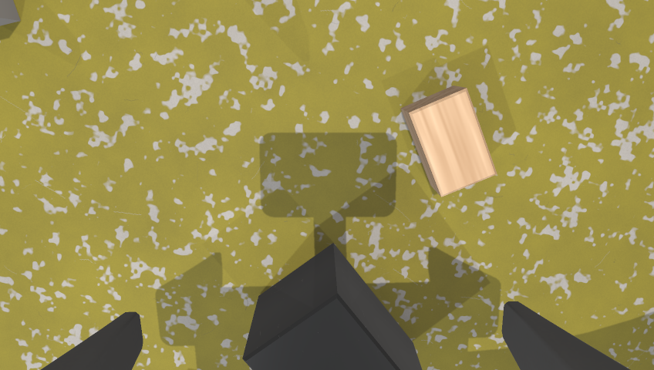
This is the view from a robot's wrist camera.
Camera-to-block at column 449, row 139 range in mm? The camera is 249 millimetres from the block at column 449, row 139.
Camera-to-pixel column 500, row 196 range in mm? The camera is 286 millimetres from pixel column 500, row 196.
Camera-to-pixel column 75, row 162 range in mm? The camera is 277 millimetres from pixel column 75, row 162.
